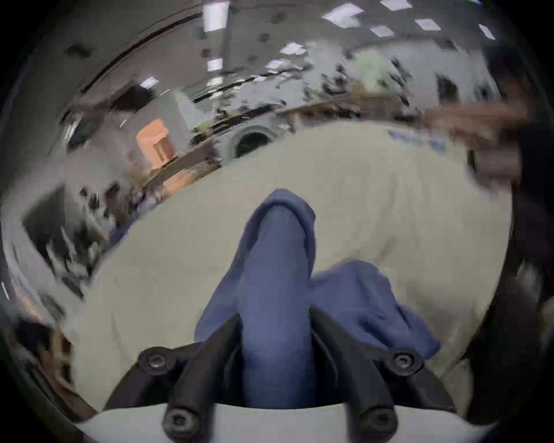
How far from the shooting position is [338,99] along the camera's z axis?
127.8 centimetres

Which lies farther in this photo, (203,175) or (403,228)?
(203,175)

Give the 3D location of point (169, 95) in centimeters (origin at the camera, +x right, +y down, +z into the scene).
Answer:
(-373.0, -438.3, 373.4)

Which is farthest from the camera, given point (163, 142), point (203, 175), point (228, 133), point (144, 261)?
point (163, 142)

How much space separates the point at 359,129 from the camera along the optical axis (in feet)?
2.157

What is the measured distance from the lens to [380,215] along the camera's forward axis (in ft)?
0.808

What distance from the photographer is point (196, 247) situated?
0.369 meters

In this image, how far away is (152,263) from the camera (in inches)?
15.46

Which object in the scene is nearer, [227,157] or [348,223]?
[348,223]

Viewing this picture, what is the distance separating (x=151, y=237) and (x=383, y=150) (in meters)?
0.907

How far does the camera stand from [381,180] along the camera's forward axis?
31.5 cm

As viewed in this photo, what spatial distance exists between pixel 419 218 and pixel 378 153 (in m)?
0.310

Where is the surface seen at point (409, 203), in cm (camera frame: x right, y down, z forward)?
(24.3, -3.4, 23.7)

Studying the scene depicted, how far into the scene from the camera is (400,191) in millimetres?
270

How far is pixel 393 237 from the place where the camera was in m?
0.206

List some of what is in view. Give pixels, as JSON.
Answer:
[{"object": "blue shirt", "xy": [279, 270]}]

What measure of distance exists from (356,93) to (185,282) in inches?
81.64

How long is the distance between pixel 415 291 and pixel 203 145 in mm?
1529
